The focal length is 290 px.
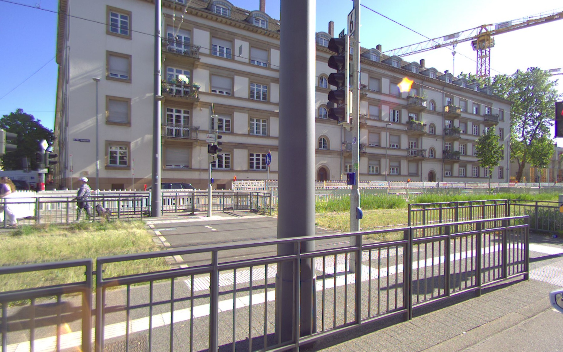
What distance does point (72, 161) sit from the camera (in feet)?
65.8

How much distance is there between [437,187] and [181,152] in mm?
20755

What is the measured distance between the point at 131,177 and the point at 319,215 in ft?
54.1

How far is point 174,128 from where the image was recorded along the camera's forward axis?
2379 centimetres

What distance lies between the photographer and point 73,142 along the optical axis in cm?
2009

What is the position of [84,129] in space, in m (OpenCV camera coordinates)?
(-14.08, -3.30, 20.37)

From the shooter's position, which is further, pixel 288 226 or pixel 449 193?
pixel 449 193

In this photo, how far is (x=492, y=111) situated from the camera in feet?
159

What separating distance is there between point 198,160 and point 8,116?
39.6 meters

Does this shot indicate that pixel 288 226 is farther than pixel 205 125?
No

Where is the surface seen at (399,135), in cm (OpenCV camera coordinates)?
(1476, -526, 3691)

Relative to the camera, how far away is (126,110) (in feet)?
71.3

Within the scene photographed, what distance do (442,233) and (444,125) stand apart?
1586 inches

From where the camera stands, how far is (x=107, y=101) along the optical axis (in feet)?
69.9

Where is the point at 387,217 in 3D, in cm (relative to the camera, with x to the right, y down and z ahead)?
(394, 144, 1098)

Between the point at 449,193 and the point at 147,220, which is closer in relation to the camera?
the point at 147,220

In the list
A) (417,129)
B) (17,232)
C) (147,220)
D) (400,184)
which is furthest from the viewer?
(417,129)

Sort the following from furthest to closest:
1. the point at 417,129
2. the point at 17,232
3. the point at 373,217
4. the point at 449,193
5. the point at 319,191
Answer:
1. the point at 417,129
2. the point at 449,193
3. the point at 319,191
4. the point at 373,217
5. the point at 17,232

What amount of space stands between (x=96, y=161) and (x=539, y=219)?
24.5 meters

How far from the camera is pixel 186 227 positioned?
8962 mm

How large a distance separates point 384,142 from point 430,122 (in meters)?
9.91

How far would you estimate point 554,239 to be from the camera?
7461 mm

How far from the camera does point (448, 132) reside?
41143mm
